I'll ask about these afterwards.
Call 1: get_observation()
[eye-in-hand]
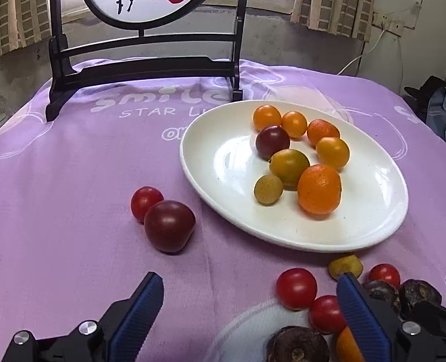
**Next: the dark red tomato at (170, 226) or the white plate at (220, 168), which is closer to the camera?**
the dark red tomato

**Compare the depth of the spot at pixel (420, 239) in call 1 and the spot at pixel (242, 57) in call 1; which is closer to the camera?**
the spot at pixel (420, 239) in call 1

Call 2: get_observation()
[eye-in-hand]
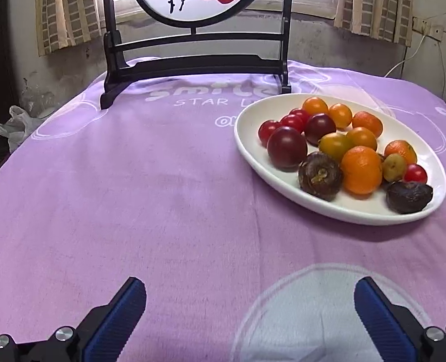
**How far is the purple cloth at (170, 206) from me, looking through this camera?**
23.5cm

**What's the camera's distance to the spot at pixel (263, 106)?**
33.2cm

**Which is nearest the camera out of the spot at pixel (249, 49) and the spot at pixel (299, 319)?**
the spot at pixel (299, 319)

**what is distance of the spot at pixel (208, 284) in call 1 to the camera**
18.3cm

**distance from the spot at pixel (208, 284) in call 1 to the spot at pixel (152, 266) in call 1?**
4.8cm

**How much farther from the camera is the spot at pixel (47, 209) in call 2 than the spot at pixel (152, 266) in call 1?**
4.6cm

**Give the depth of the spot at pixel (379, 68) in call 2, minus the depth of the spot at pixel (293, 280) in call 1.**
78.6cm

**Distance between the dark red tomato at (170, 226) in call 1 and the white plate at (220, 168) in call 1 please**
10.6cm

